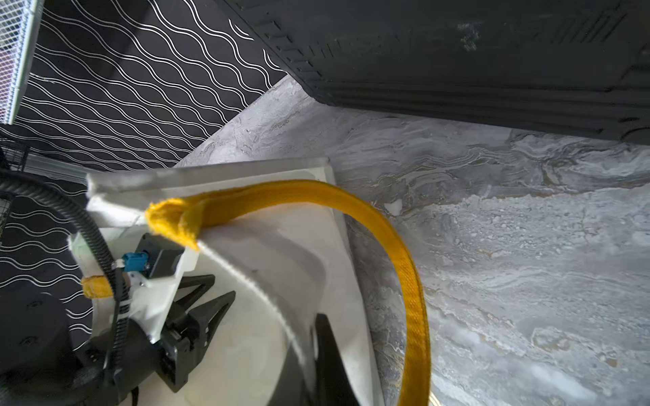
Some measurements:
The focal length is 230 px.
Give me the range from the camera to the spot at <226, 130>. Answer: Approximately 55.6 centimetres
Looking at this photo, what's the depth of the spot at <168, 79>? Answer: Approximately 48.8 centimetres
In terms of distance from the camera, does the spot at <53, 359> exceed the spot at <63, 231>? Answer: No
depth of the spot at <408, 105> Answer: Approximately 24.3 centimetres
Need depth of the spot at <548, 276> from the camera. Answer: Approximately 18.5 centimetres
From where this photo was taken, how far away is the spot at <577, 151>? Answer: Approximately 19.1 centimetres
